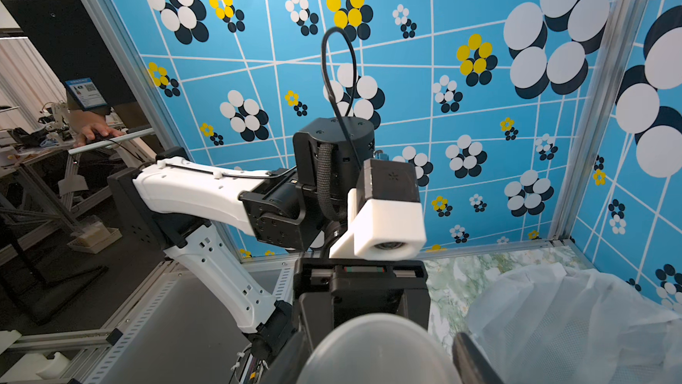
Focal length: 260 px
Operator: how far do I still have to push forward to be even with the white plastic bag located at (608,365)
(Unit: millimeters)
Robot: 149 mm
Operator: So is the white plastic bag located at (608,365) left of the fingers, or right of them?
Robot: right
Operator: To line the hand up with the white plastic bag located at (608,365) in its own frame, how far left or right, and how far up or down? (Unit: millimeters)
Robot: right: 302 mm, then down: 239 mm
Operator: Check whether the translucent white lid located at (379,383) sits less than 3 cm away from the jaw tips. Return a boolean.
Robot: true
